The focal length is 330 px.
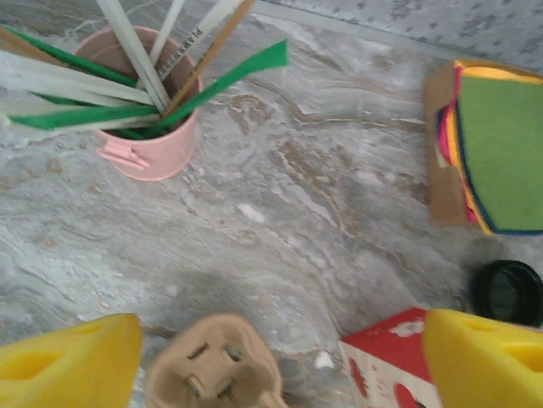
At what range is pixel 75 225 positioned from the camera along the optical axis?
0.319 metres

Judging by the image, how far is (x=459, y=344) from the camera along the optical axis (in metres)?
0.076

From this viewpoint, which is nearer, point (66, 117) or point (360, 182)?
point (66, 117)

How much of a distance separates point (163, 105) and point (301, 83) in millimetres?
193

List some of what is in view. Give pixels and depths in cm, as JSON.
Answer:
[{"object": "pulp cup carrier", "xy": [212, 365], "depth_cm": 32.3}]

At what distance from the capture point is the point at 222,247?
1.159 ft

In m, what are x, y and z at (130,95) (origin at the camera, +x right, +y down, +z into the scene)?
(-0.110, -0.083, 0.251)

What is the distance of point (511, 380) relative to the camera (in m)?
0.060

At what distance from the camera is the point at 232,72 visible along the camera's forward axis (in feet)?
0.659

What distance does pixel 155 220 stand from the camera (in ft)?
1.115

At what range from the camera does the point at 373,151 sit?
16.76 inches

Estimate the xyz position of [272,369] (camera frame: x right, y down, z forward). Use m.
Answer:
(-0.003, 0.148, 0.298)

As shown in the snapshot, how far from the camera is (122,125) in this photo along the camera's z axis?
24.7cm

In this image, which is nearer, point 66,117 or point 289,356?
point 66,117

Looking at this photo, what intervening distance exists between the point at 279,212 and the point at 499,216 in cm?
25.1

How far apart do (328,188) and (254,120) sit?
0.119m

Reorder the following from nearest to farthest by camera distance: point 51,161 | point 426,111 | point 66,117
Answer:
point 66,117 < point 51,161 < point 426,111

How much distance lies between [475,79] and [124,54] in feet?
1.344
